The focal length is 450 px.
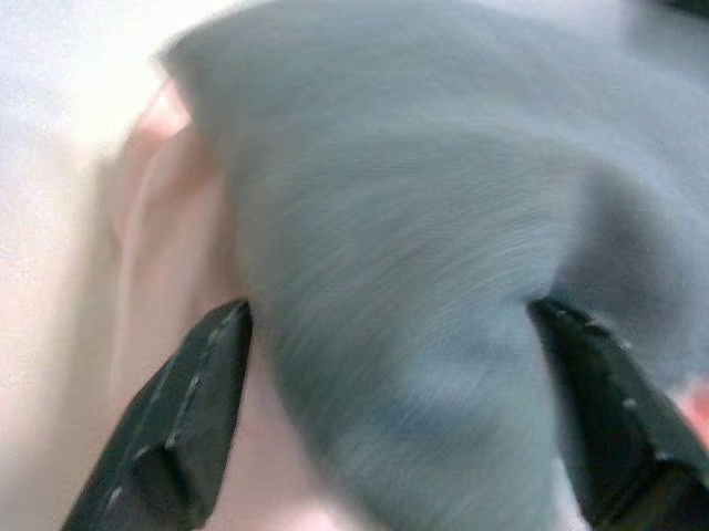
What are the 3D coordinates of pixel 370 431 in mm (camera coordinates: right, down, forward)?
(2, 31, 82)

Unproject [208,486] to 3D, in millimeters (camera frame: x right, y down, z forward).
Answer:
(-26, 39, 78)

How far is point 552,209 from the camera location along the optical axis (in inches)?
3.57

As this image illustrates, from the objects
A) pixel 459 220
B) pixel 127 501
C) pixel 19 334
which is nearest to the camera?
pixel 127 501

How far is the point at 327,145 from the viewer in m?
0.100

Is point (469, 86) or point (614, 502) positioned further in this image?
point (469, 86)

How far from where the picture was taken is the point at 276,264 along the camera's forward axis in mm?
94

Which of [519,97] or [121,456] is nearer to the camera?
[121,456]

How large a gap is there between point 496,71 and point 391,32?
0.095 ft

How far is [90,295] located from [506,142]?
0.823ft

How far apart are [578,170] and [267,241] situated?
2.66 inches

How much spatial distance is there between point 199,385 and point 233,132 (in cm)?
7.4

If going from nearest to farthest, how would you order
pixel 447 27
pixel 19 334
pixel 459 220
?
1. pixel 459 220
2. pixel 447 27
3. pixel 19 334

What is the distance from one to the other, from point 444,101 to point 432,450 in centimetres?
7.6

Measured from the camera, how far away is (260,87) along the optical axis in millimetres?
121

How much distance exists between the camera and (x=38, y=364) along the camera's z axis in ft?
0.759

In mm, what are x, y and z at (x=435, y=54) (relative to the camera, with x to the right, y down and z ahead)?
(20, -53, 114)

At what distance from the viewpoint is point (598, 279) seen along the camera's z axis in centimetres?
10.0

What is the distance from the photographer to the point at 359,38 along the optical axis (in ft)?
0.386

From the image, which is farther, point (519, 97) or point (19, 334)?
point (19, 334)

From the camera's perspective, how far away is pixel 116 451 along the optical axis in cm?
6.6

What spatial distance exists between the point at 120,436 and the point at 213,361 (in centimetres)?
1.9

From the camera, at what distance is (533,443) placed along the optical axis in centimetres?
8.8
